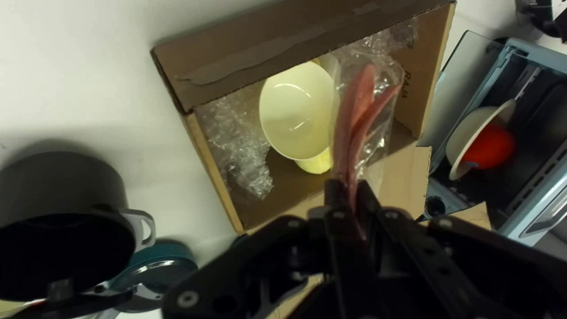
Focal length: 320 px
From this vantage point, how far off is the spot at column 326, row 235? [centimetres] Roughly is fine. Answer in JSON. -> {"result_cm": 11}
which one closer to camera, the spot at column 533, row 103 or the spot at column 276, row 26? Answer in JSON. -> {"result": "spot at column 276, row 26"}
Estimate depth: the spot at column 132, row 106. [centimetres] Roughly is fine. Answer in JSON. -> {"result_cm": 31}
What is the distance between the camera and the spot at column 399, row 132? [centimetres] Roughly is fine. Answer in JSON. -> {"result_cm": 37}
